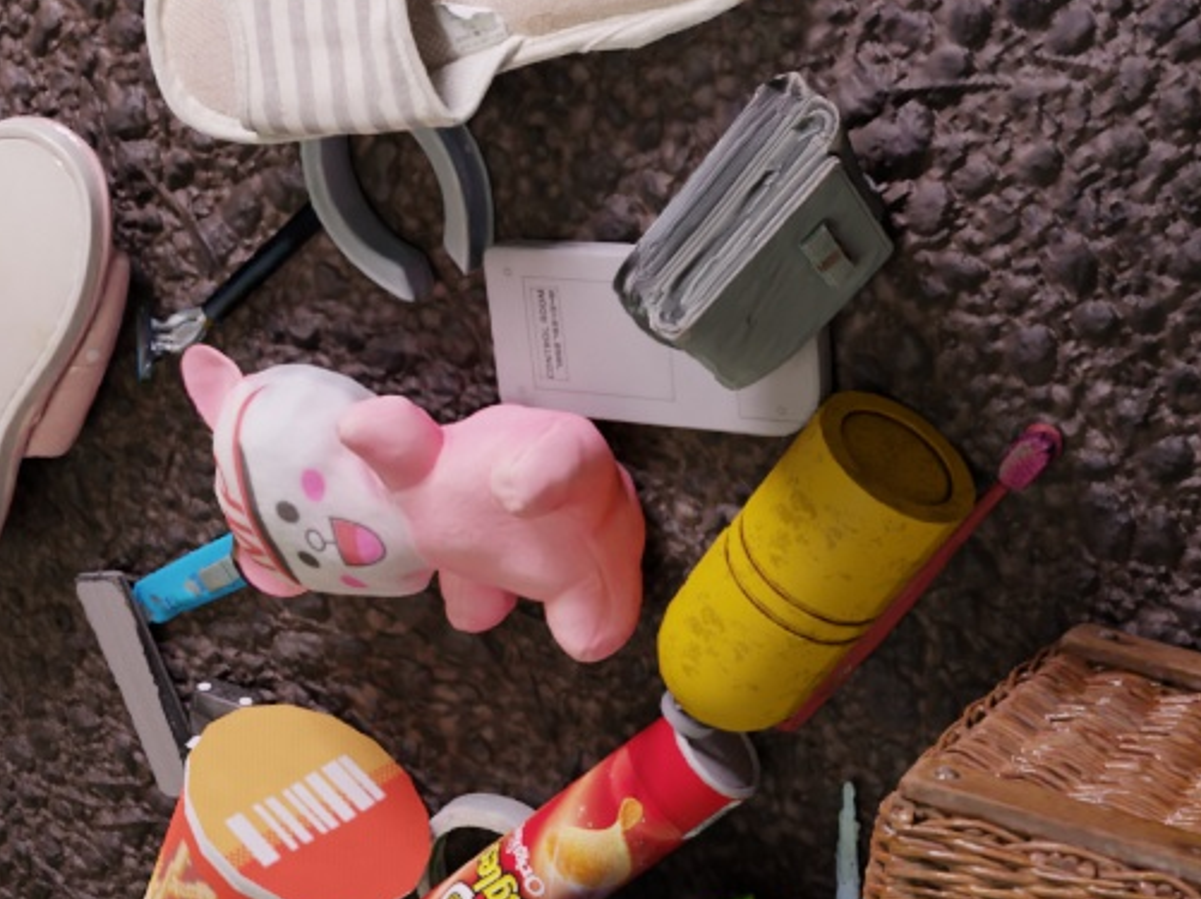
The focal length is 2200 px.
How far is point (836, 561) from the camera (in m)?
0.854
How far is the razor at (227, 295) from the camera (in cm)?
101.7
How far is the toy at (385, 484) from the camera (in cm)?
96.4
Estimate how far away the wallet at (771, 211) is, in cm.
78.5
